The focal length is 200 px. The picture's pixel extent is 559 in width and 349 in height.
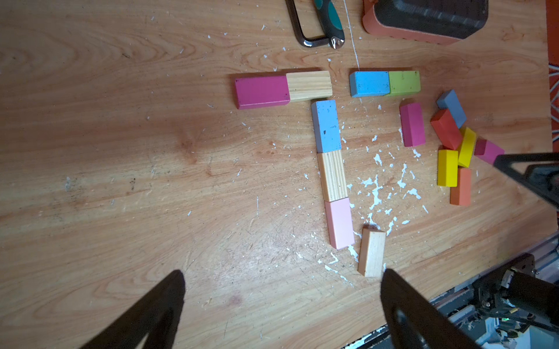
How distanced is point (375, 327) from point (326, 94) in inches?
12.85

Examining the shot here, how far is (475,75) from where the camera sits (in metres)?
0.364

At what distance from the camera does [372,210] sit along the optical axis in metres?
0.289

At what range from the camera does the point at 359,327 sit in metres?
0.285

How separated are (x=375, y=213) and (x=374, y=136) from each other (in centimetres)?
10.7

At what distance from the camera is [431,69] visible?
0.327 metres

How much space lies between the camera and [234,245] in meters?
0.225

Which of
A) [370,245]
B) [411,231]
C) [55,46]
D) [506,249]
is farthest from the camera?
[506,249]

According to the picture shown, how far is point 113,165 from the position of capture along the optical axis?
0.187 metres

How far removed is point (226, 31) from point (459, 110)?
0.381 metres

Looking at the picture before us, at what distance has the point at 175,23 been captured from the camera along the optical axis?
20.2 centimetres

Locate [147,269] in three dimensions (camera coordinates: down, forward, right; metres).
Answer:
(0.095, 0.197, -0.136)

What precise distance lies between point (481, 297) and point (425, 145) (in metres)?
0.303

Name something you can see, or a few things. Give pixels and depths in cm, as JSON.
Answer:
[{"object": "green block", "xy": [404, 82], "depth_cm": 29.0}, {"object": "bright blue block", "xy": [370, 83], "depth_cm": 27.0}, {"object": "light blue block", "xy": [326, 126], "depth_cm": 24.7}, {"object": "striped wood block", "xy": [332, 175], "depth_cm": 25.1}, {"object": "long magenta wooden block", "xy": [261, 92], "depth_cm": 21.9}, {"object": "plain wood block", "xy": [308, 86], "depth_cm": 23.9}]

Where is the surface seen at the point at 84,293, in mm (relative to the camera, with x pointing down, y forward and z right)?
(108, 181, -184)

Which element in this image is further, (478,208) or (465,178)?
(478,208)

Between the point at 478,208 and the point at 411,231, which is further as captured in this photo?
the point at 478,208

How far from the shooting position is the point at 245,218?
228 millimetres
